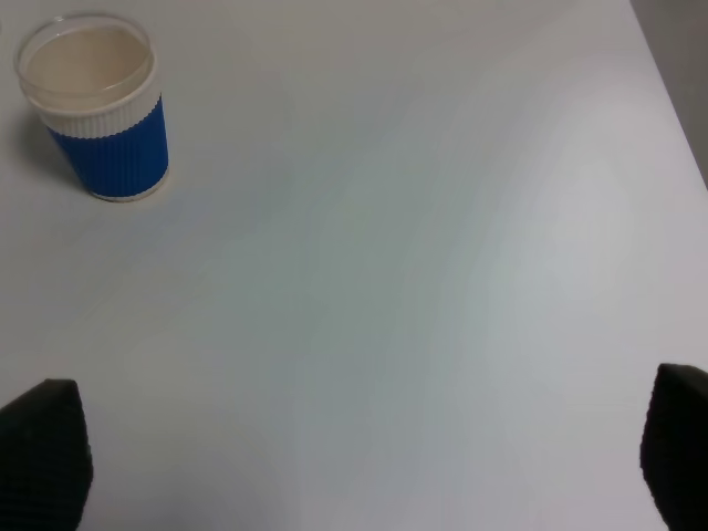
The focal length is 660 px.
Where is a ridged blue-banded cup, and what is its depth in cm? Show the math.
Pixel: (86, 65)
Edges: (53, 136), (157, 69)
Apparent size = √((157 - 53)² + (136 - 69)²) = 124 px
Real size ≈ 7.1 cm
Depth = focal length × real size / apparent size = 660 × 7.1 / 124 = 37.8 cm
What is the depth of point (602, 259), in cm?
42.4
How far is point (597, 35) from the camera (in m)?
0.564
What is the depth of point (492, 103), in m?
0.508
